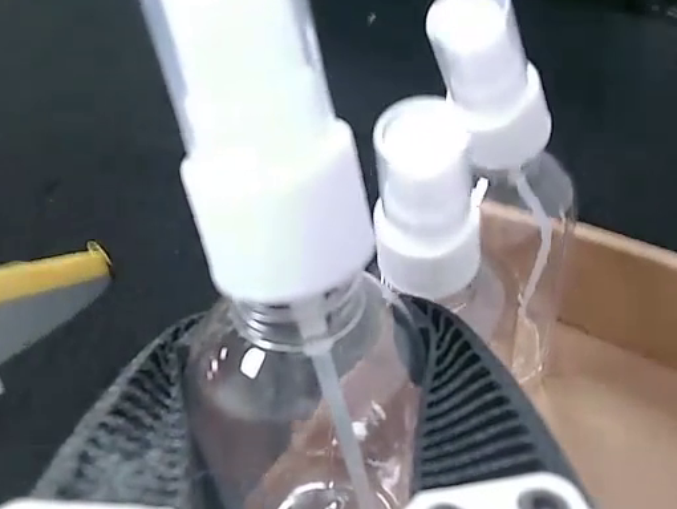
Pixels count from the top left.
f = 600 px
the spot at pixel (471,440) depth - 0.090 meters
est. distance the spot at pixel (583,303) to the spot at pixel (584,176) - 0.087 meters
the spot at pixel (583,303) or the spot at pixel (105,306) farther away - the spot at pixel (105,306)
the spot at pixel (388,144) depth (from camera) - 0.121 meters
real distance the spot at pixel (388,144) to the spot at pixel (428,432) - 0.057 meters
farther target (the spot at pixel (428,432), the spot at pixel (591,200)) - the spot at pixel (591,200)
est. distance the spot at pixel (471,440) to the spot at pixel (105,306) - 0.225 meters
the spot at pixel (584,176) camera range - 0.286 meters
